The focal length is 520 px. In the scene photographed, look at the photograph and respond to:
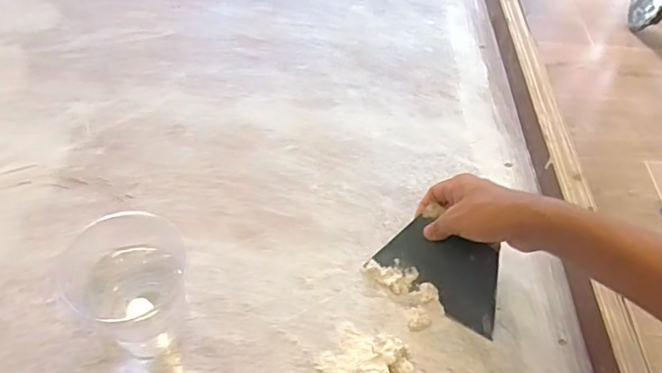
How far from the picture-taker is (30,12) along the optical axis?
0.848 meters

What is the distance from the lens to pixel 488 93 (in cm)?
74.0

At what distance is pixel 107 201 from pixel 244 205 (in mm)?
155

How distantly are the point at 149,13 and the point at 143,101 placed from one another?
0.198 m

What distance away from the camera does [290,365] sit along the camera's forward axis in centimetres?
49.0

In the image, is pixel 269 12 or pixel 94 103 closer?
pixel 94 103

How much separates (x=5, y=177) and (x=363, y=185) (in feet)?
1.392

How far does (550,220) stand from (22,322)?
49.6cm

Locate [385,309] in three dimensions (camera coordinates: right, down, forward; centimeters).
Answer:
(5.5, 12.4, 53.2)

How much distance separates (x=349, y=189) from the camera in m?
0.625

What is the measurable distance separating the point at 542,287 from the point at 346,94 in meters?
0.349

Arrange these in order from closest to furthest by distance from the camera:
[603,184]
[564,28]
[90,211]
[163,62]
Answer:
1. [90,211]
2. [163,62]
3. [603,184]
4. [564,28]

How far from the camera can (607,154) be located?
1.176 metres

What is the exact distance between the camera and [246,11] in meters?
0.829

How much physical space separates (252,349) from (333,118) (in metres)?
0.322

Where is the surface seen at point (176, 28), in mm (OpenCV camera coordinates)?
(-234, -239, 796)

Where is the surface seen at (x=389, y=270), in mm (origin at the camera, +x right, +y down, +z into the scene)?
(61, 88, 551)

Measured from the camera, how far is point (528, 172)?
65.3 centimetres

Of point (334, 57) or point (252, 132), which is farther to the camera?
point (334, 57)

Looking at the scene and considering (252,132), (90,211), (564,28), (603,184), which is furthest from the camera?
(564,28)

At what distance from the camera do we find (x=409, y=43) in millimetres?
813

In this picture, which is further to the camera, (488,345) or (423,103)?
(423,103)

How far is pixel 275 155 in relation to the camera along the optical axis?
25.77 inches
